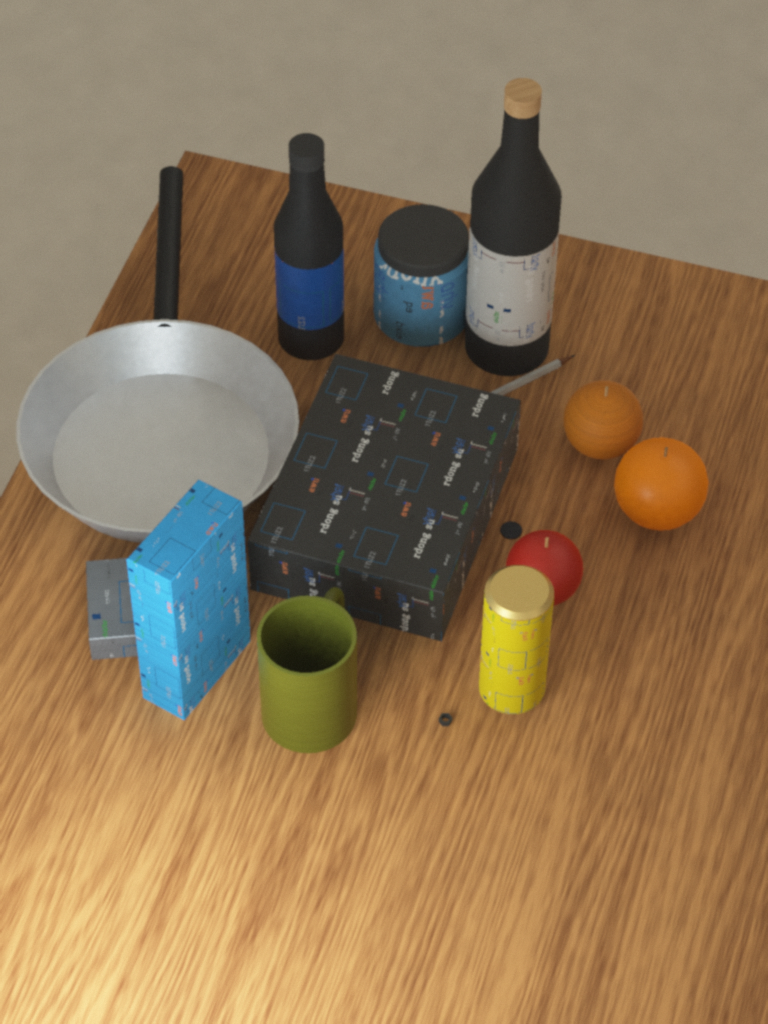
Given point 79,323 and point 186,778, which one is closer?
point 186,778

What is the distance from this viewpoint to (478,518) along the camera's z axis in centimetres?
206.8

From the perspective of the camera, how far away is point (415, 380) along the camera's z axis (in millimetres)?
2138

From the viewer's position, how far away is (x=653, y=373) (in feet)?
7.331

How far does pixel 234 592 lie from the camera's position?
77.60 inches

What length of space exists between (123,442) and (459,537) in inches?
13.02

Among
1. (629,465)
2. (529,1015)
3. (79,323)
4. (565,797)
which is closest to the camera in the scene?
(529,1015)

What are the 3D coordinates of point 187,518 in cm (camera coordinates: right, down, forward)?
(-14.8, 0.5, 189.4)

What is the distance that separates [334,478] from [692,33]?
1.606 meters

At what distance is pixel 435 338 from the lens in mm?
2239

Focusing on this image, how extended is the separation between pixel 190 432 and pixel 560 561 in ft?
1.190

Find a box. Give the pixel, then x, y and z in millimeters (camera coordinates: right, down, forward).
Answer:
[190,598], at (-146, 65, 1901)

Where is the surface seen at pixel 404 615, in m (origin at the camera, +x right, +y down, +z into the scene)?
(0.017, 0.084, 2.035)

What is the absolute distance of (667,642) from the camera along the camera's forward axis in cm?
204.8

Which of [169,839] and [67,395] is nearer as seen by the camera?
[169,839]

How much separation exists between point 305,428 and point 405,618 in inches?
7.44

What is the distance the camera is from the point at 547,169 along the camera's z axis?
82.05 inches

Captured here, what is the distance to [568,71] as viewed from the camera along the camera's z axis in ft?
11.214
